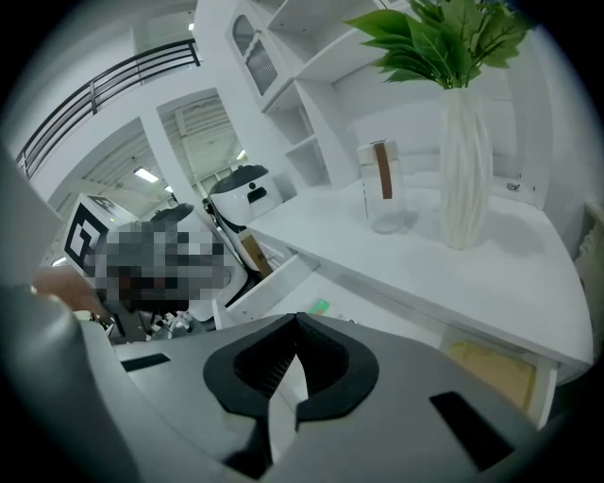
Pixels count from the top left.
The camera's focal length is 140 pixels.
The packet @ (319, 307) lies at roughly 11.8 in from the camera.
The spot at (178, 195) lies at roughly 48.7 in from the camera.
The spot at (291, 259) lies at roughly 15.0 in from the camera.
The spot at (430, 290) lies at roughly 5.2 in from the camera.
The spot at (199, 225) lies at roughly 35.7 in from the camera.
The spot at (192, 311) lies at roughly 35.2 in from the camera.
